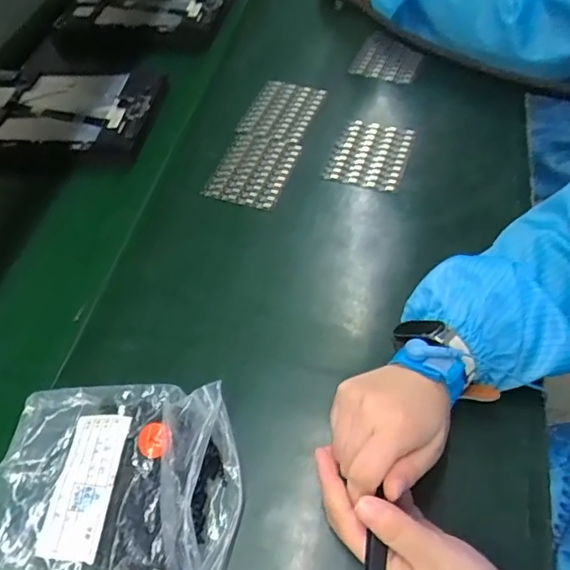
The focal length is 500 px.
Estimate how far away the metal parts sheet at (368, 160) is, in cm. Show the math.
Opposite edges: (332, 149), (406, 164)
Real size: about 8.2 cm
Apparent size = sqrt((406 - 332)^2 + (164 - 149)^2) = 76 px
Depth = focal length * real size / apparent size = 500 * 8.2 / 76 = 53.9 cm
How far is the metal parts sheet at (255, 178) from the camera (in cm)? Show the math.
Opposite edges: (296, 134), (258, 209)
Real size: about 9.1 cm
Apparent size = sqrt((296 - 258)^2 + (209 - 134)^2) = 84 px
Depth = focal length * real size / apparent size = 500 * 9.1 / 84 = 54.2 cm
